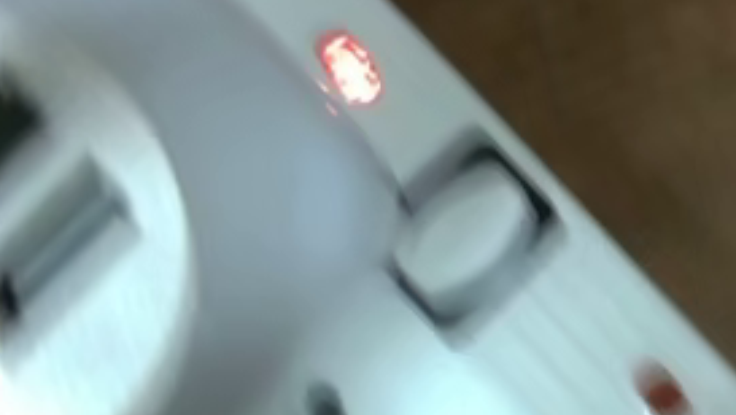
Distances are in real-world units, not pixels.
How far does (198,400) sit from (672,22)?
3.39 inches

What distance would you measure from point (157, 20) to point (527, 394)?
0.057m

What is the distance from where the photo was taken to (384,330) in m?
0.099

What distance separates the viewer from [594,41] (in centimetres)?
12.4

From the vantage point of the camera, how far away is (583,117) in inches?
4.88

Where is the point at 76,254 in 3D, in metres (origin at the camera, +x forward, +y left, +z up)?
(0.070, 0.021, -0.004)

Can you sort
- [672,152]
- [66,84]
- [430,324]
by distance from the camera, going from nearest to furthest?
[66,84]
[430,324]
[672,152]

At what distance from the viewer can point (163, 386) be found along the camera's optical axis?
0.071 metres

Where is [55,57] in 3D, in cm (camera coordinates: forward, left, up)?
(6.9, 2.2, 1.1)

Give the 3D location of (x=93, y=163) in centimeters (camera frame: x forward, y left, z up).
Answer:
(6.9, 2.0, 0.3)

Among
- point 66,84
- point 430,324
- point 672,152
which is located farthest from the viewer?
point 672,152

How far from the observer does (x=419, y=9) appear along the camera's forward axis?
0.417 ft

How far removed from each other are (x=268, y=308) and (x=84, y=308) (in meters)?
0.014

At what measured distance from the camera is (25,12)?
0.071m

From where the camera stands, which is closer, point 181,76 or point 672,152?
point 181,76

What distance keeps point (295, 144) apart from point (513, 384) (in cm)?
4.3

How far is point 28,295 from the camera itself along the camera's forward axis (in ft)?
0.230

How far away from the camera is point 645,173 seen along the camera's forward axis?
0.123 metres

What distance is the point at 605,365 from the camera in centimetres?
10.0

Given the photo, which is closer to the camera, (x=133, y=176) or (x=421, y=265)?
(x=133, y=176)

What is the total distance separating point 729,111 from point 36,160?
9.3 centimetres

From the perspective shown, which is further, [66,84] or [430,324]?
[430,324]
